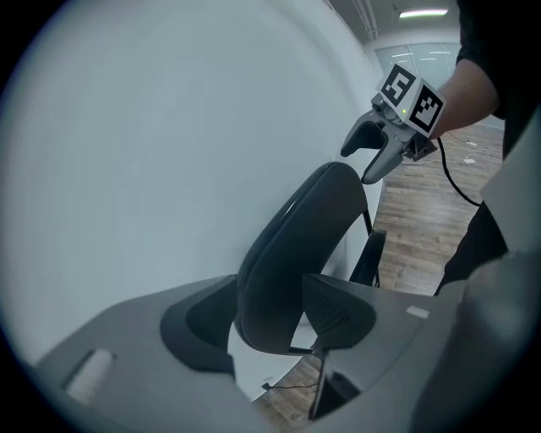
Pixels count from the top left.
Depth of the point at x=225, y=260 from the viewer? 15.4 cm.
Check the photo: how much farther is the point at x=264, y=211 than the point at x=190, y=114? 7.5 cm.
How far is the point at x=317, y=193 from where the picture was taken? 16.5 cm.
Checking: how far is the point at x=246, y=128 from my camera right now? 14.9 cm.
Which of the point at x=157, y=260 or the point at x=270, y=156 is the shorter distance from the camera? The point at x=157, y=260.
